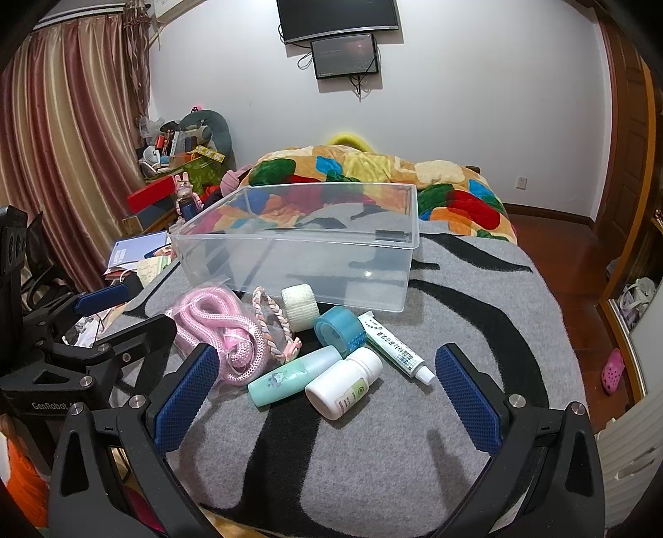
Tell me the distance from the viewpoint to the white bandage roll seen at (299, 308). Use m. 0.196 meters
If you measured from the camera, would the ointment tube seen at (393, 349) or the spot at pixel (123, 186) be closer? The ointment tube seen at (393, 349)
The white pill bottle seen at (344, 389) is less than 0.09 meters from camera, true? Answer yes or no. No
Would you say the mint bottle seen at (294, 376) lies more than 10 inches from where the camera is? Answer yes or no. No
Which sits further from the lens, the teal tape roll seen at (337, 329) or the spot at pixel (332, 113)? The spot at pixel (332, 113)
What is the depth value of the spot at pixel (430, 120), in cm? 132.3 centimeters
